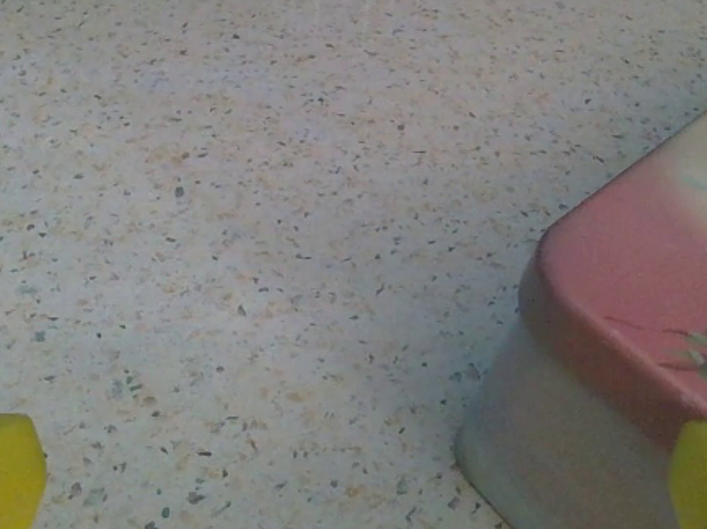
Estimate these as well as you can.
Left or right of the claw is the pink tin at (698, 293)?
right
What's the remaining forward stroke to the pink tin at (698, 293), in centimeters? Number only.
2.3
